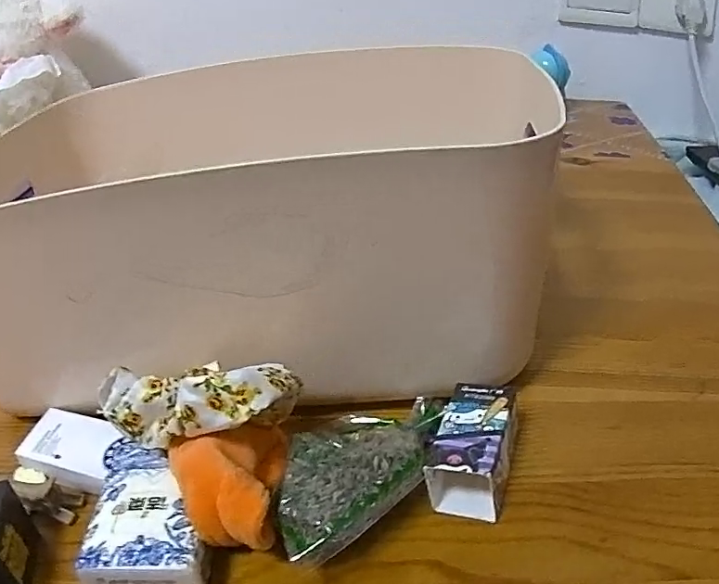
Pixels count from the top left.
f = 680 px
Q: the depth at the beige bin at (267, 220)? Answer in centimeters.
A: about 23.8 cm
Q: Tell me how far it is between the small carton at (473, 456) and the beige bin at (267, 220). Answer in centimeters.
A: about 10.9 cm
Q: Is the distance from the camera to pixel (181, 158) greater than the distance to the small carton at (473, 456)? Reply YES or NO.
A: YES
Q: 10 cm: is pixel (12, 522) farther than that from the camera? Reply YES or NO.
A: YES
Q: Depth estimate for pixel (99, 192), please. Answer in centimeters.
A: about 23.5 cm
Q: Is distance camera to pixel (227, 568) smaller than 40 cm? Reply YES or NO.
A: YES
